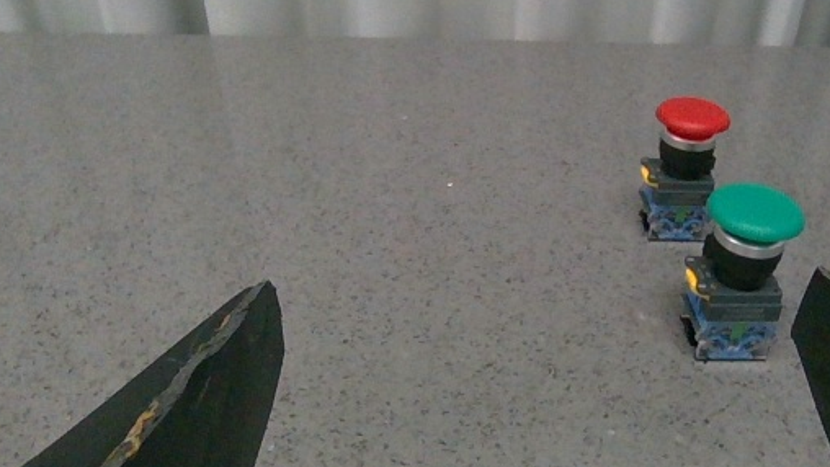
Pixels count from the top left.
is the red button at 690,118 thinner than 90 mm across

Yes.

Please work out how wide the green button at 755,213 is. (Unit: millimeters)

35

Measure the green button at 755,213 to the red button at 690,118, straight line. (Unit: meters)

0.088

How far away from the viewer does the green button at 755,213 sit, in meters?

0.261

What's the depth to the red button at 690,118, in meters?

0.338

